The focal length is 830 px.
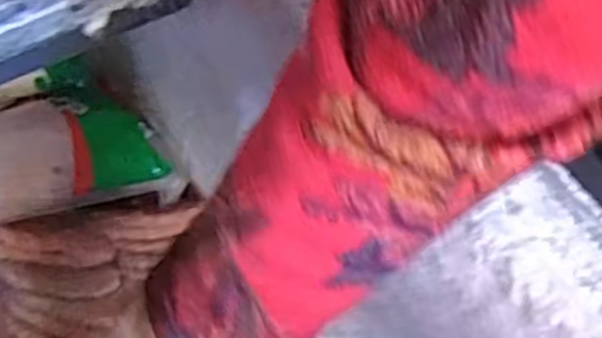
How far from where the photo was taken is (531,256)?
0.382m

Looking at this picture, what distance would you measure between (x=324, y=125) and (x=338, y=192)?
0.028m

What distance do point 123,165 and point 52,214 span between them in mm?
74

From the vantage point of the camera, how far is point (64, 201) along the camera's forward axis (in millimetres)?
659

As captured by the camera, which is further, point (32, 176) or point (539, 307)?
point (32, 176)

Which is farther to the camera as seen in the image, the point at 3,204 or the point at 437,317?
the point at 3,204

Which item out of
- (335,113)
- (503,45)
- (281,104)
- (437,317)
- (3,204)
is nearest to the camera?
(503,45)

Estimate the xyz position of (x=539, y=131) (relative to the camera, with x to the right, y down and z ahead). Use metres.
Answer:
(0.079, -0.012, 0.285)

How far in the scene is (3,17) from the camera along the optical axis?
1.503 ft

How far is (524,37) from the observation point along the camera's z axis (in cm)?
23.2

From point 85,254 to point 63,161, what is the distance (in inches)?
3.08

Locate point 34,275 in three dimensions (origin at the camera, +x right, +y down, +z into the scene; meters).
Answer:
(-0.206, 0.083, 0.624)

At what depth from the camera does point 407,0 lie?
0.829 ft

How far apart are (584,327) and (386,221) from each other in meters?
0.108

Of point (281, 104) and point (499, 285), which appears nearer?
point (281, 104)

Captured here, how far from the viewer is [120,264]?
67.0 centimetres

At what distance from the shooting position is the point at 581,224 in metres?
0.392

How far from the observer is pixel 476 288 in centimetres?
40.2

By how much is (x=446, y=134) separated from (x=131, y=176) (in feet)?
1.479

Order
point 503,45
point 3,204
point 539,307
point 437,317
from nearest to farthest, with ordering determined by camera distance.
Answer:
point 503,45
point 539,307
point 437,317
point 3,204

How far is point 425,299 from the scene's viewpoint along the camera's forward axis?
44.4 cm

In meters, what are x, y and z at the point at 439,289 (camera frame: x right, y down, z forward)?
(0.069, 0.061, 0.429)

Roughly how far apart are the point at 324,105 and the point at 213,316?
131 millimetres
